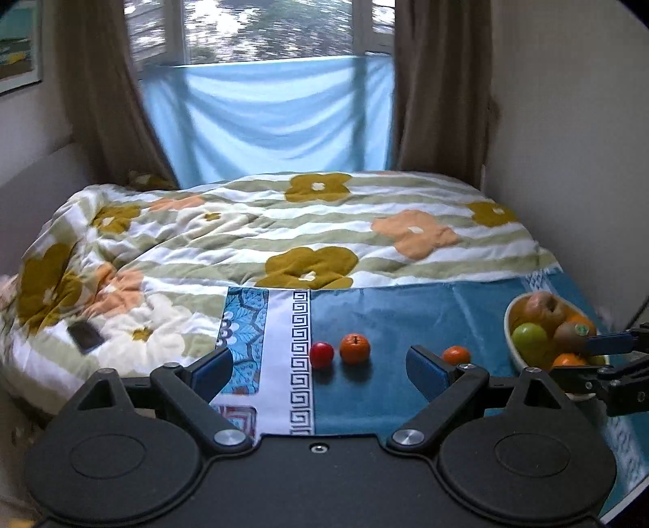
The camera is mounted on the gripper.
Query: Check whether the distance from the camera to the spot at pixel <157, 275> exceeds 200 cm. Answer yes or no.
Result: No.
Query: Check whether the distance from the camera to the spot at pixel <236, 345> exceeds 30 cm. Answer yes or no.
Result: Yes.
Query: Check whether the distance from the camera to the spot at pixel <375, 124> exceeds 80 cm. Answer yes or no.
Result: Yes.
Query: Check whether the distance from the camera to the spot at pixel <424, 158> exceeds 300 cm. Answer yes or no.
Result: No.
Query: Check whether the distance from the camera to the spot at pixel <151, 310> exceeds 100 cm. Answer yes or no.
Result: No.
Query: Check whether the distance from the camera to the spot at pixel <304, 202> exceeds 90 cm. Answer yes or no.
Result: Yes.
